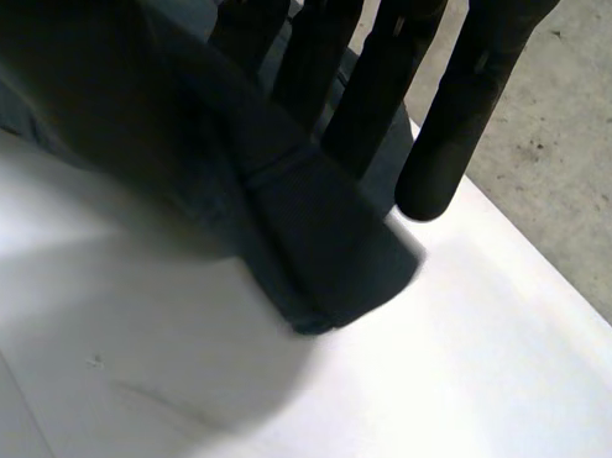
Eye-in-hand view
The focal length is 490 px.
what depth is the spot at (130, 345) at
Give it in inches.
5.7
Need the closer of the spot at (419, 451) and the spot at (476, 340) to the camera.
spot at (419, 451)
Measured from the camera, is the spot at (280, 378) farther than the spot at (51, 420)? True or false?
true
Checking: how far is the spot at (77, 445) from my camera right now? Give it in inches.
4.7
